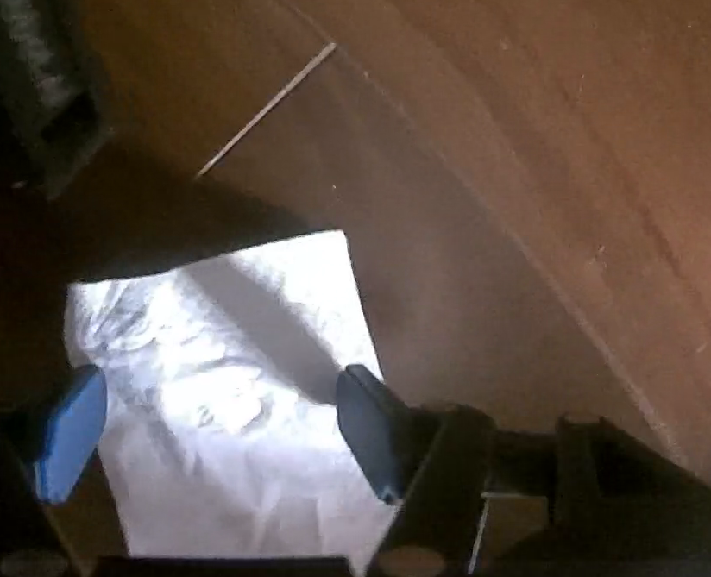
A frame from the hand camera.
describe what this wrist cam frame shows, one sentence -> A gripper with blue-tipped fingers is positioned over a crumpled white sheet on a brown wood-look surface, with a thin stick lying nearby and a dark object at the top left.
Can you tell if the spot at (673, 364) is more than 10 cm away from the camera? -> Yep
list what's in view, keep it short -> white crumpled sheet, thin light stick, gripper fingers, dark object at top left, brown surface
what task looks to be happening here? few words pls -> gripper picking up or placing a white sheet
